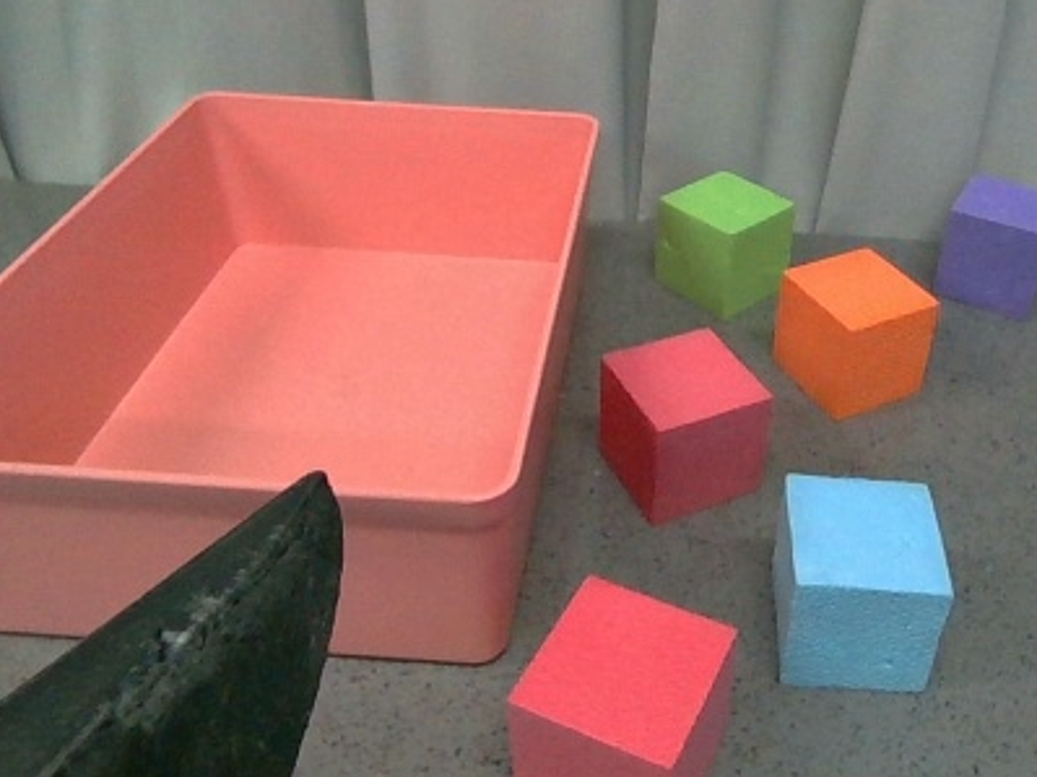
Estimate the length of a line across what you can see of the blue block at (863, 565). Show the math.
True size ≈ 8.1 cm
Edge pixels: (855, 686), (869, 481)
Apparent size = √((869 - 855)² + (686 - 481)²) = 205 px
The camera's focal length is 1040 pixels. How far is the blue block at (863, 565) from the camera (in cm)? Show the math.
Depth = focal length × true size / apparent size = 1040 × 8.1 / 205 = 41.1 cm
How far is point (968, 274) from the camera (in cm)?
65.5
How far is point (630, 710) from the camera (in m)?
0.334
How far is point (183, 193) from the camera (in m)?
0.600
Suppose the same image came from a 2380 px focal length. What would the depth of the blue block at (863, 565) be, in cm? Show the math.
Depth = focal length × true size / apparent size = 2380 × 8.1 / 205 = 94.0 cm
